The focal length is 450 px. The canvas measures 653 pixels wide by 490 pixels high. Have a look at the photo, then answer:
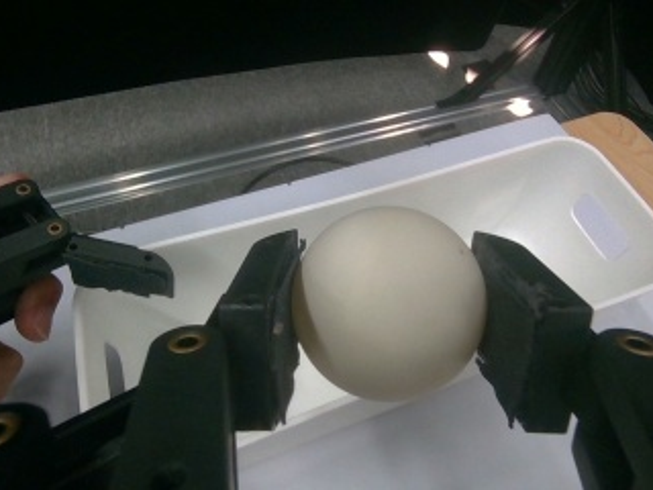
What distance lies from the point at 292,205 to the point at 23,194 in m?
0.189

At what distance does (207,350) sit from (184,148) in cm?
129.4

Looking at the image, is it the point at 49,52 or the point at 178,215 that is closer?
the point at 178,215

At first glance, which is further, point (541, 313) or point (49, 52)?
point (49, 52)

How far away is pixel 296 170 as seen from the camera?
123.3cm

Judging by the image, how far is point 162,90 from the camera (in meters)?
1.381

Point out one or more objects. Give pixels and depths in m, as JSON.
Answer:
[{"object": "held ball", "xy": [384, 299], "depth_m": 0.082}, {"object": "bin", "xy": [562, 174], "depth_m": 0.266}]

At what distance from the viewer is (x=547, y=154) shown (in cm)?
25.7

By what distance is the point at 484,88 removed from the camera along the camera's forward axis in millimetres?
1310

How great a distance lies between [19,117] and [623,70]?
1.713m

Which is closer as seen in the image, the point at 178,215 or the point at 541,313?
the point at 541,313

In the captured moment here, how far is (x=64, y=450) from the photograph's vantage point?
0.204 feet

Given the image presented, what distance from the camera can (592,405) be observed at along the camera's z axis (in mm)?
67

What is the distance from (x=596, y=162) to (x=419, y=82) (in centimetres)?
127.8

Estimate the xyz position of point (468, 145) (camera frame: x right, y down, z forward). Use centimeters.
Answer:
(12.3, -8.6, 38.1)

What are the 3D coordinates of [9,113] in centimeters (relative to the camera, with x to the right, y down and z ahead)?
(-93.0, -38.7, 132.2)

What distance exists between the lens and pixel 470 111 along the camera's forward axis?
4.355ft

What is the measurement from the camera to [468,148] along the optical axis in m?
0.380
